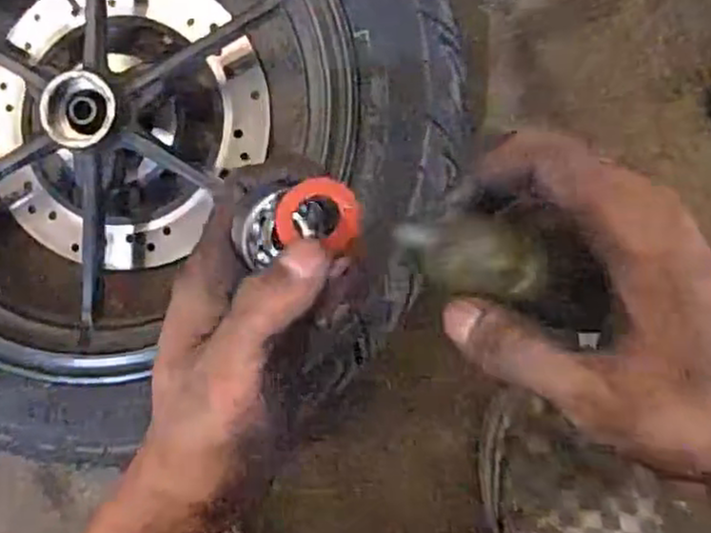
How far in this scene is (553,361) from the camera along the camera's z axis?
250 mm

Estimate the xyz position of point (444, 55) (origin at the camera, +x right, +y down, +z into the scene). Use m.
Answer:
(0.046, -0.118, 0.402)

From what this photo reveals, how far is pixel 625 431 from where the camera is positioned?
25.4cm

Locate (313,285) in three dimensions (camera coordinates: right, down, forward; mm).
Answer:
(-16, 5, 251)

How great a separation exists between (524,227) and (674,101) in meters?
0.291

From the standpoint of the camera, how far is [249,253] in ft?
0.873

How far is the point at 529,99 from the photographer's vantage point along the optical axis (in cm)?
49.9

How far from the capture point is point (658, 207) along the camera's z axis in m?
0.257

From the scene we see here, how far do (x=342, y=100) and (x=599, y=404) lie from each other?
0.718 ft

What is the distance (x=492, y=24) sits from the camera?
0.494 metres

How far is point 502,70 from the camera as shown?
49.8 cm

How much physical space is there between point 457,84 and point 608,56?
0.472 ft

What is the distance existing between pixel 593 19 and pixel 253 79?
225 millimetres

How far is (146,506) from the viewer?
0.269m

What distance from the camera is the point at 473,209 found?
270 millimetres

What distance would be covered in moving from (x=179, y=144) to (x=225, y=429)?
28.1cm

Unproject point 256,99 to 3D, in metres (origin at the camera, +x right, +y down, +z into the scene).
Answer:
(-0.072, -0.119, 0.491)
